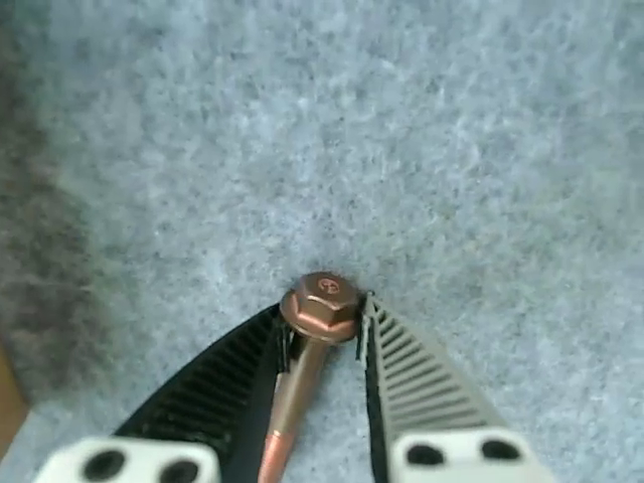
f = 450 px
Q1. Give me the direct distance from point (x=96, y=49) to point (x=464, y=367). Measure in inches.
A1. 4.9 inches

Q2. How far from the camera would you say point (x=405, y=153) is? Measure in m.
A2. 0.104 metres

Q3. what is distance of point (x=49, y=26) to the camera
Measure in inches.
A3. 3.4 inches

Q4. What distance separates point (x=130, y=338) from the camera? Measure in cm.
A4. 12.1 centimetres

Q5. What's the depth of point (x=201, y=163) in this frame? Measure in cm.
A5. 10.1 centimetres

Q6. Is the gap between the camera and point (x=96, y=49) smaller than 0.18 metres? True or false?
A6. true

